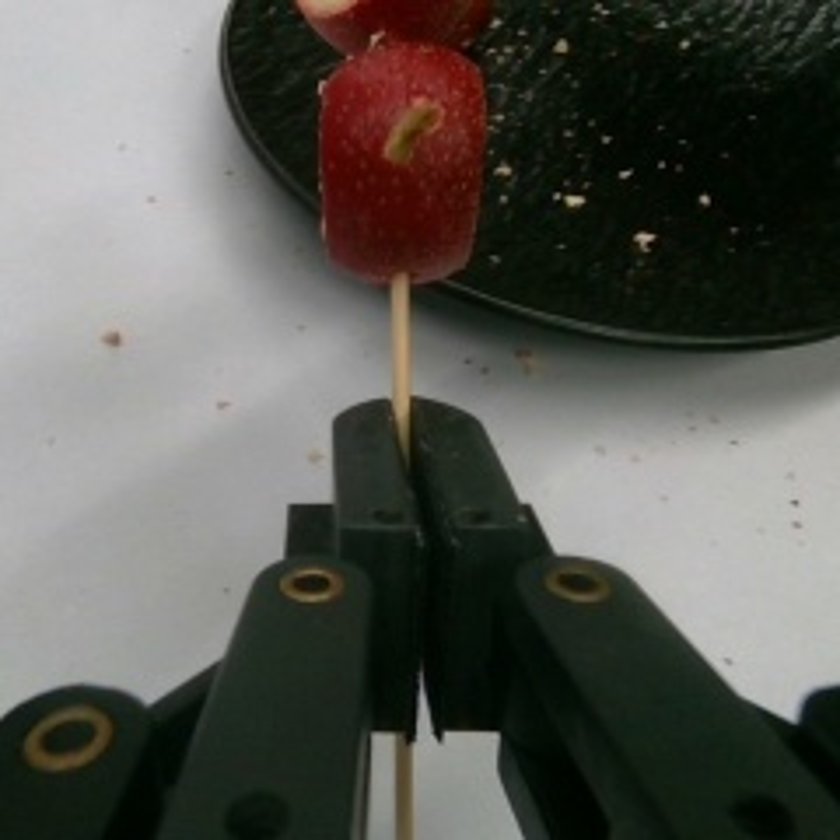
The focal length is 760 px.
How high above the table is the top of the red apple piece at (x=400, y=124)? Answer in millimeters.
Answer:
It reaches 77 millimetres.
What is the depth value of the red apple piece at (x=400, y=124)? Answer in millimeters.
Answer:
That's 109 millimetres.
